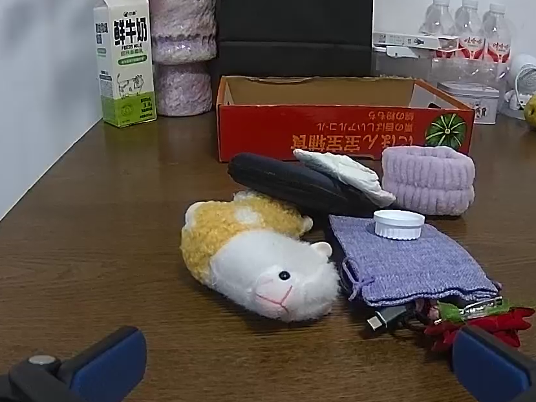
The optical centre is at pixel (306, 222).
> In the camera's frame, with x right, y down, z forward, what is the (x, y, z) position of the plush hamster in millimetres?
-35, 23, 298
